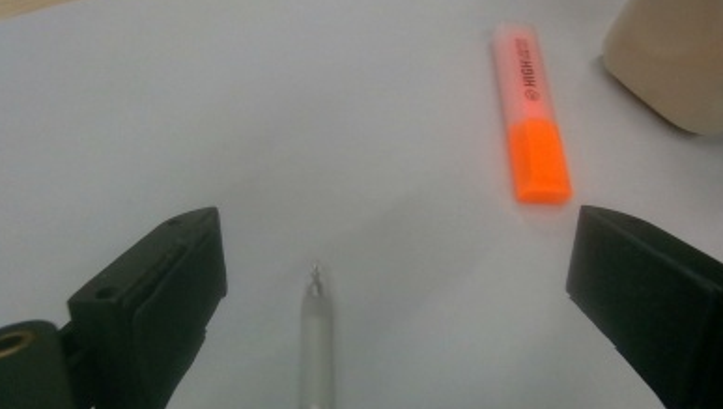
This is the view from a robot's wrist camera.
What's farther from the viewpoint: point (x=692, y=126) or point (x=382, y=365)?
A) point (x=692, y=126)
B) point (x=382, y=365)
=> A
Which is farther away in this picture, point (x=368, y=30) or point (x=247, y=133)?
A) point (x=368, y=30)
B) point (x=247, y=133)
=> A
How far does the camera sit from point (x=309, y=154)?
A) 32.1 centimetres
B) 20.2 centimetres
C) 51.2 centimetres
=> B
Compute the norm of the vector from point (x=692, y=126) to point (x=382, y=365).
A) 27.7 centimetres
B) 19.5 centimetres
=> B
